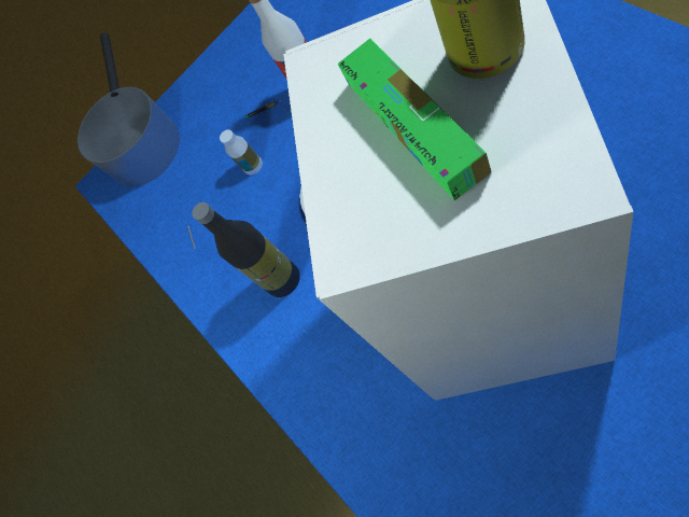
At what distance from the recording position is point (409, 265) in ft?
1.899

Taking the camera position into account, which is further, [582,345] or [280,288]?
[280,288]

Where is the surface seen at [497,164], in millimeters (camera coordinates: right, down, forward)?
(143, -88, 588)

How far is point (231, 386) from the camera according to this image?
1.883 m

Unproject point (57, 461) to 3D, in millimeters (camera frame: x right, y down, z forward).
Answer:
(-920, 650, 1993)

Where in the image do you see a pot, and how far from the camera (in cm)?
(125, 128), 154.1 cm

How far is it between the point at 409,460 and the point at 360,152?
1.892ft

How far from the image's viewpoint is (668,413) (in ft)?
3.012

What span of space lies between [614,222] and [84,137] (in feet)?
4.128

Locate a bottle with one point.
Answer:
(250,252)

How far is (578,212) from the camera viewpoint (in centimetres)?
54.4

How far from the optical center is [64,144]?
8.482 feet

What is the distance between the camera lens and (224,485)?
177.0 cm

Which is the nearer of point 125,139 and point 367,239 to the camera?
point 367,239

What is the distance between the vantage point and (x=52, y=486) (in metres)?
1.964

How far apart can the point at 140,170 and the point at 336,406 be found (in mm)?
717

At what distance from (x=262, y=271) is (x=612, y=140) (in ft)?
2.150

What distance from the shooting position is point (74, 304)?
2226 millimetres

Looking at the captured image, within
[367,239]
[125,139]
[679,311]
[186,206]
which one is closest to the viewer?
[367,239]

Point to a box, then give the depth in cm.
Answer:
(416,120), 59.4 cm
